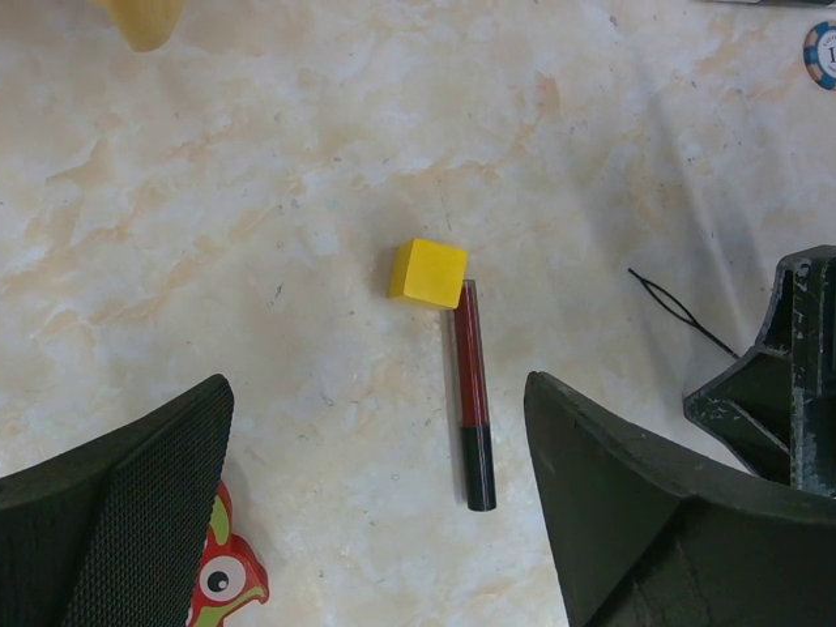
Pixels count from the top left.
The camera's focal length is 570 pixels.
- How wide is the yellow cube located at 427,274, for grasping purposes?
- 2.9 cm
